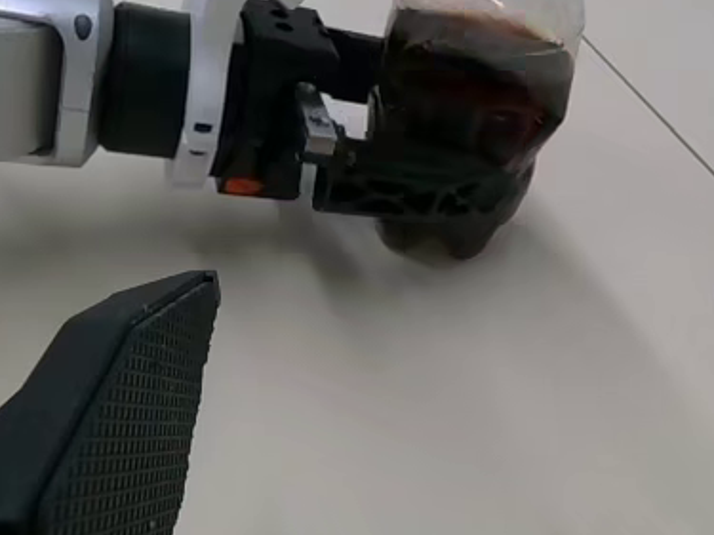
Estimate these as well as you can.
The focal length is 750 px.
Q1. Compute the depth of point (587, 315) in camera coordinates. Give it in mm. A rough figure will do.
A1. Approx. 303 mm.

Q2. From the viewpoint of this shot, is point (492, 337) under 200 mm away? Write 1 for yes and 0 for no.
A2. 0

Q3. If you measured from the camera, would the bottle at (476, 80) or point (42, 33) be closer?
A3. Point (42, 33).

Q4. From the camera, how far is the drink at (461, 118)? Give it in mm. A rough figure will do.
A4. Approx. 265 mm.

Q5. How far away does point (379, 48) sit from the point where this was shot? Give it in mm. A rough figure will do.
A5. Approx. 278 mm.

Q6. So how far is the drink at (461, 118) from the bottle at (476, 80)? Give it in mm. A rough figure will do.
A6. Approx. 15 mm.

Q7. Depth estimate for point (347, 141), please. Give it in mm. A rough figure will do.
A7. Approx. 254 mm.

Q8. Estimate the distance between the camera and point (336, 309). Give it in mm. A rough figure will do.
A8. Approx. 286 mm.

